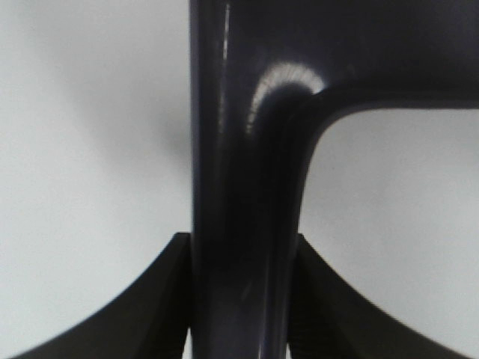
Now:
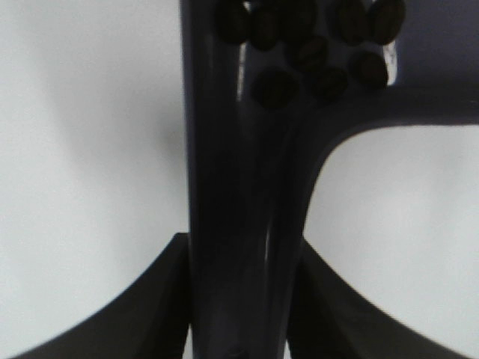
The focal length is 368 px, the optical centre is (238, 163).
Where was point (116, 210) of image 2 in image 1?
hidden
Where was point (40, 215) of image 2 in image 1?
[98, 288]
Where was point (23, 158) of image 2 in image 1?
[74, 244]
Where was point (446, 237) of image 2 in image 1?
out of view
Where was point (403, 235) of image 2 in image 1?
[451, 259]
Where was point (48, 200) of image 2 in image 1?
[101, 275]
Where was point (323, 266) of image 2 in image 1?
on the gripper
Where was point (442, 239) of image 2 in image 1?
out of view
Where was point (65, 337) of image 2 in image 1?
on the gripper
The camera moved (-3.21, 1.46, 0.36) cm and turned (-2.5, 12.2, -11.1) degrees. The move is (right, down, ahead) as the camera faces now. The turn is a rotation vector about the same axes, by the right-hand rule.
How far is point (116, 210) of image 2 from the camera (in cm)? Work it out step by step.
In image 1: hidden, so can't triangulate
Depth by eye ≈ 17.5 cm
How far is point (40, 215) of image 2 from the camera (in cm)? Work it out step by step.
In image 1: (98, 288)
Lens distortion: small
Corrected for the turn = (98, 288) rotated by (2.5, -12.2, 11.1) degrees = (-22, 244)
Shift in x = -22 - 40 = -62 px
Pixels from centre = -22 - 238 = -260 px
Depth = (focal length * move right - pixels from centre * move ahead) / shift = (368 * (-3.21) - (-260) * 0.36) / (-62) = (-1181.28 - (-93.6)) / (-62) = -1087.68 / (-62) = 17.5 cm
